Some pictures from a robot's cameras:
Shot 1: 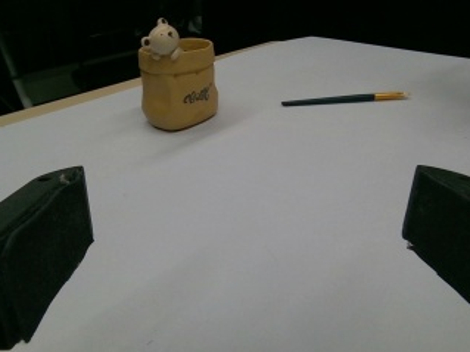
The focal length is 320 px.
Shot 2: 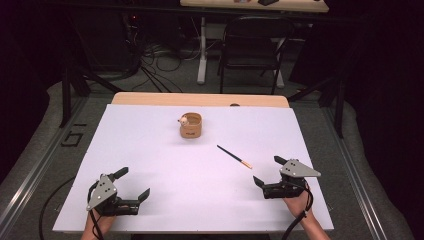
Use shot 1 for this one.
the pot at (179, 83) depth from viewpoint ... 312 mm
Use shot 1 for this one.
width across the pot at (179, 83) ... 76 mm
